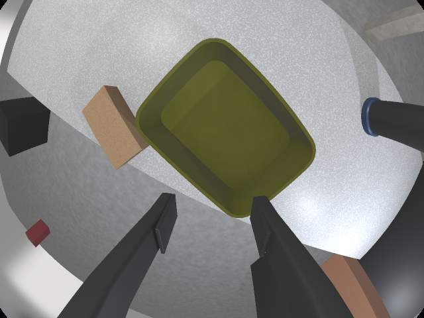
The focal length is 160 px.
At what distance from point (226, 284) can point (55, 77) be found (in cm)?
215.3

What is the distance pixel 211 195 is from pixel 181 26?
0.286 metres

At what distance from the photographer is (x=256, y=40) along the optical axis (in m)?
0.215

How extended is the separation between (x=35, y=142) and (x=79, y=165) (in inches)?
23.47

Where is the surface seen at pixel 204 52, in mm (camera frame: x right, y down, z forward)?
(-10, -139, 179)

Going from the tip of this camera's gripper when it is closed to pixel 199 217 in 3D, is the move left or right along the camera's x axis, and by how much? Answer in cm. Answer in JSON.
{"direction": "left", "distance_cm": 9.3}

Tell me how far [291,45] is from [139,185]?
3.876ft

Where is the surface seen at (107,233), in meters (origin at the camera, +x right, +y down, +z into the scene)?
(-1.110, 0.795, 1.323)

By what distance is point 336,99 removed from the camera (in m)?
0.234

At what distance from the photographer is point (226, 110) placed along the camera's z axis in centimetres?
25.5

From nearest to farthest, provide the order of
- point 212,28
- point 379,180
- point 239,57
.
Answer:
point 239,57
point 212,28
point 379,180

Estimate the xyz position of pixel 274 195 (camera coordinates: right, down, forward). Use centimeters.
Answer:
(8.6, 5.0, 20.8)

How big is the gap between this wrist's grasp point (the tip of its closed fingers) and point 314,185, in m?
0.273

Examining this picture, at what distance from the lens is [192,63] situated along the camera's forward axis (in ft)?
0.610

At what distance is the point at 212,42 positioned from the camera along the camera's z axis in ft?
0.500

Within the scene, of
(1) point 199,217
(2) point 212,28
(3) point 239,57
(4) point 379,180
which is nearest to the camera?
(3) point 239,57

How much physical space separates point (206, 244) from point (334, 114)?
52.25 inches

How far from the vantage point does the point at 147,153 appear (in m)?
0.288

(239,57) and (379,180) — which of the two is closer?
(239,57)

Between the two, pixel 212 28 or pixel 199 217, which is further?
pixel 199 217

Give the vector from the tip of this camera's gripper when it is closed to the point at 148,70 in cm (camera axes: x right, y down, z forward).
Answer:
(-11.3, -19.5, 11.3)

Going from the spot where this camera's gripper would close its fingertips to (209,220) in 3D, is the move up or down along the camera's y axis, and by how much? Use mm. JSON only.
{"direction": "down", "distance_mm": 422}

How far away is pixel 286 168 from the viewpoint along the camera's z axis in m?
0.226

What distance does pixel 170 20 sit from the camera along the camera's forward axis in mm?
207

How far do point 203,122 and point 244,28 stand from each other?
18.5 cm

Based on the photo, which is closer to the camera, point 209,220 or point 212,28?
point 212,28

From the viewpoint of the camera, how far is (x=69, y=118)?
27.1cm
